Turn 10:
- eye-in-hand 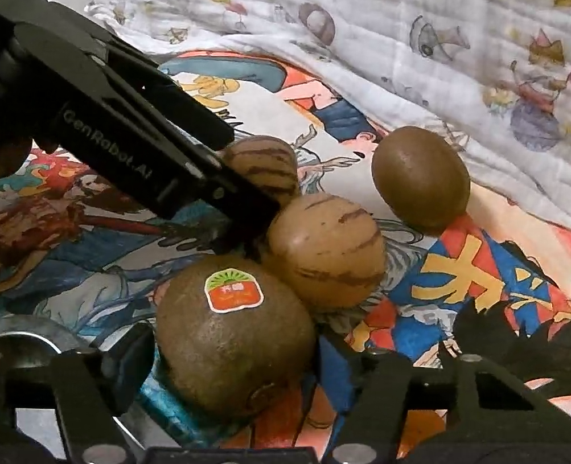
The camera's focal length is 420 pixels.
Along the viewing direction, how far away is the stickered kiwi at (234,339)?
11.8 cm
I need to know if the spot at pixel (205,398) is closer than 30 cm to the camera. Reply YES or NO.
YES
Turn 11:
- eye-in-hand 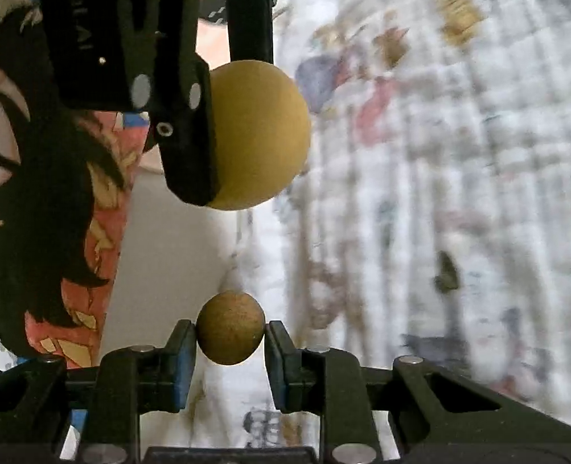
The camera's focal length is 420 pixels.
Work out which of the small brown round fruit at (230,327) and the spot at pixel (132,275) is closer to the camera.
The small brown round fruit at (230,327)
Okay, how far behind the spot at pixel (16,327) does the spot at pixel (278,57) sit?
10.9 cm
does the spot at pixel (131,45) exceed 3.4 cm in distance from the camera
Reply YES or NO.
YES
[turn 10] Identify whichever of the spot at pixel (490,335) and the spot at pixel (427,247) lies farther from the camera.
The spot at pixel (427,247)
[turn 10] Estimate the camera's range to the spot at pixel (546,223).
26.0 cm
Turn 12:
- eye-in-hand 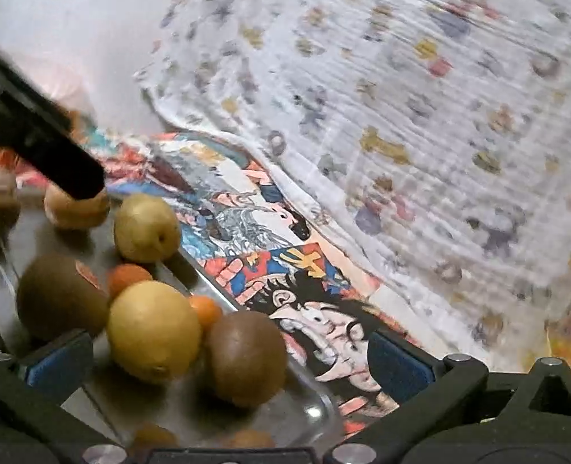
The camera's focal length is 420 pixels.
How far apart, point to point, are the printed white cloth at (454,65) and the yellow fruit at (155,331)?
47.0 cm
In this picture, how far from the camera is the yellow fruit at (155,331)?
21.6 cm
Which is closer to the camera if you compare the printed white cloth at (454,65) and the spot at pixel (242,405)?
The spot at pixel (242,405)
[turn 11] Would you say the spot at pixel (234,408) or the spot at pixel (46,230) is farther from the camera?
The spot at pixel (234,408)
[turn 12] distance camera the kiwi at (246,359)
24.3 cm
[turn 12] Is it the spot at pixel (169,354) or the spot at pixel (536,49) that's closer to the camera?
The spot at pixel (169,354)
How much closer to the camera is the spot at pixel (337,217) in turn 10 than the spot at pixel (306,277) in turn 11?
5.7 cm
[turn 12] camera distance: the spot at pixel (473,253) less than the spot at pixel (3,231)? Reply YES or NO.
NO
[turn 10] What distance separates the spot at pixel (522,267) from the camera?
22.6 cm
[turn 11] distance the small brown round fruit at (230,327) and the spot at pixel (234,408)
11.1 cm
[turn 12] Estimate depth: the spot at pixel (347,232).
57.2 cm
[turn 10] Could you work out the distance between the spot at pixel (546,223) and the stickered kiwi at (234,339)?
24.6 cm
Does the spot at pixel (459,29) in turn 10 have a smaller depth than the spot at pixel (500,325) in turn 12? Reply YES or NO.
YES
